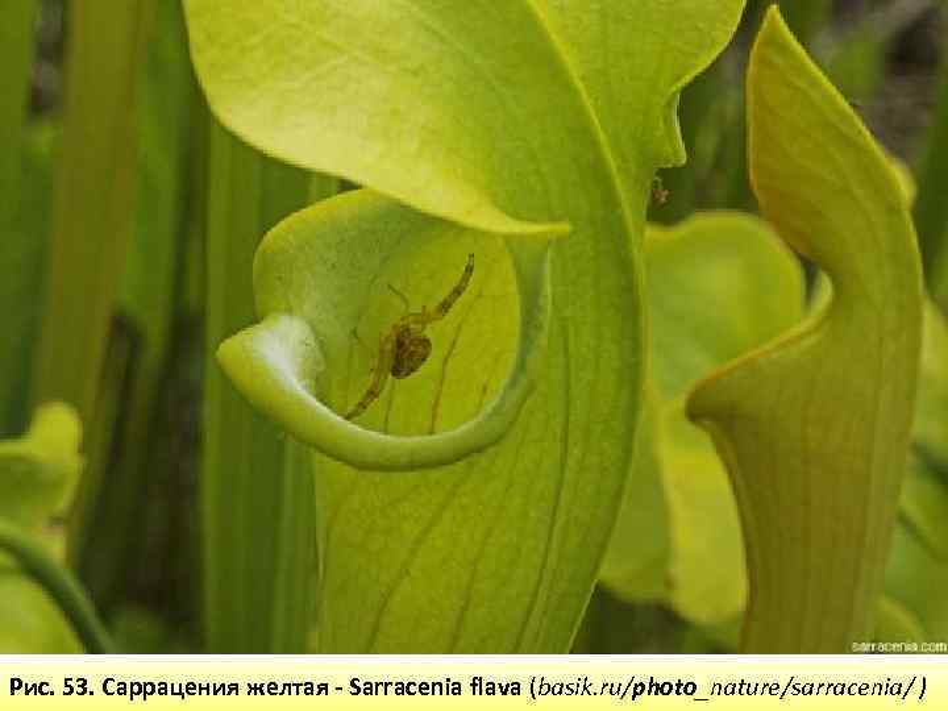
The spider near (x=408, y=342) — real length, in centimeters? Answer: 2.6 cm end to end.
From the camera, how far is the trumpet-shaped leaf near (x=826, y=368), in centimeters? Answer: Maybe 34.1 cm.
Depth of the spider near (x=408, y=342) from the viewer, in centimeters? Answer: 30.5 cm.
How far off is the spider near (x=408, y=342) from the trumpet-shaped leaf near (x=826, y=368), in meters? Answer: 0.067 m
